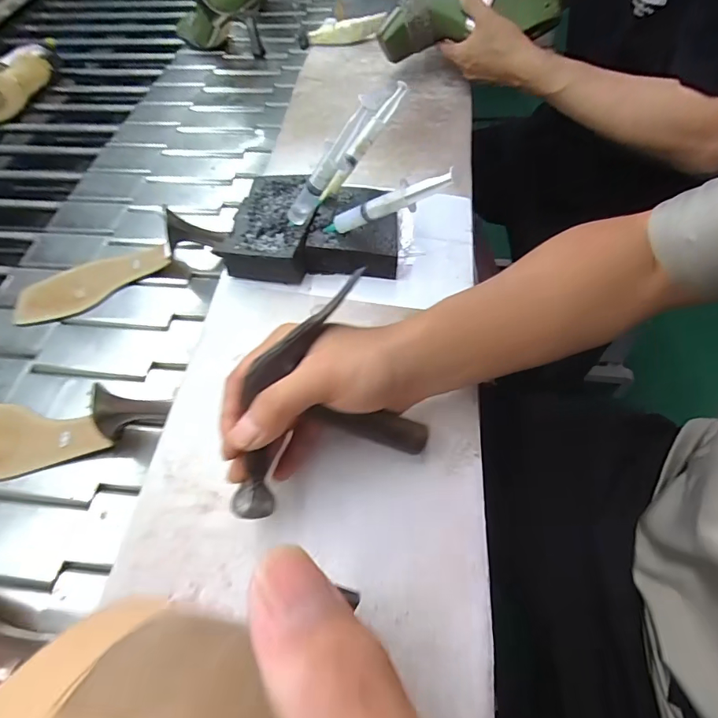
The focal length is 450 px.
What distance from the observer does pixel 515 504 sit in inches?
19.53

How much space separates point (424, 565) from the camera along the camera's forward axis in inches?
11.77

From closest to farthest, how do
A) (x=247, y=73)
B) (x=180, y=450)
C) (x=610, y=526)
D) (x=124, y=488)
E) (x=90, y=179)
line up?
(x=180, y=450)
(x=124, y=488)
(x=610, y=526)
(x=90, y=179)
(x=247, y=73)

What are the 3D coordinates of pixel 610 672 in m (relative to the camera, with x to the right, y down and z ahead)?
(0.239, 0.298, 0.410)

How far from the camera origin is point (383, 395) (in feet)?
0.92

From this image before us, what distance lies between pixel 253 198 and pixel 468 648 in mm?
438

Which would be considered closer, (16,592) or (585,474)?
(16,592)

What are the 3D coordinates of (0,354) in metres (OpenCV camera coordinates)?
(-0.378, -0.004, 0.493)

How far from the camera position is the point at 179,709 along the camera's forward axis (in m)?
0.09

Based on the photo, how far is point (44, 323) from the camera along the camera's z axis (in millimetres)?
515

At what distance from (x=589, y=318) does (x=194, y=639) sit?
0.34 metres

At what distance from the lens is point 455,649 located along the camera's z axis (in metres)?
0.27

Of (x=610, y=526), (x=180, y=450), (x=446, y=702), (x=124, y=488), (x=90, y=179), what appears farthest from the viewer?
(x=90, y=179)

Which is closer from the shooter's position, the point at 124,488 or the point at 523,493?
the point at 124,488

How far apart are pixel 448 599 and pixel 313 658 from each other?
0.23m

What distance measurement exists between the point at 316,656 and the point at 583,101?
2.029 ft

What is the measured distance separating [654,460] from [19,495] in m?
0.61

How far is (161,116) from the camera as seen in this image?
0.77 metres

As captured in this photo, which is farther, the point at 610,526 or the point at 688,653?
the point at 610,526

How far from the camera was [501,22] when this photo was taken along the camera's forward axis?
22.01 inches

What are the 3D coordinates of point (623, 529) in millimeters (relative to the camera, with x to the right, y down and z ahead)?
(278, 180, 457)

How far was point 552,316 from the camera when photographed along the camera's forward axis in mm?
332

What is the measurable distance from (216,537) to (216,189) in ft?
1.62
